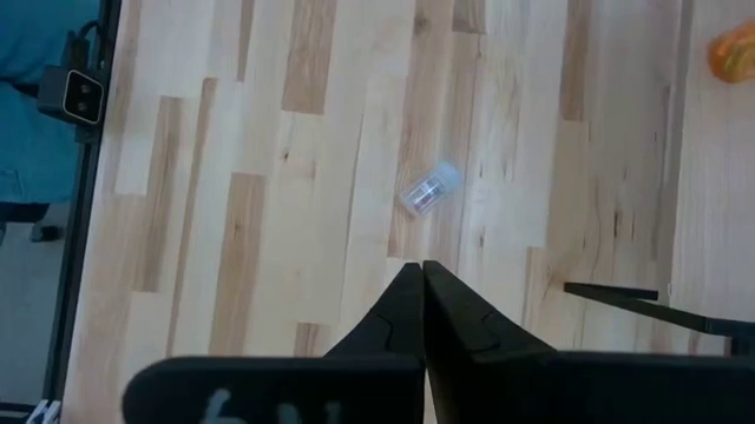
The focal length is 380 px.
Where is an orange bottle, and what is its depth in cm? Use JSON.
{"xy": [733, 47], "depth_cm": 28.0}
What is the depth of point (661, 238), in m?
0.436
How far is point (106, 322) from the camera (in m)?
0.401
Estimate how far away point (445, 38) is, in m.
0.431
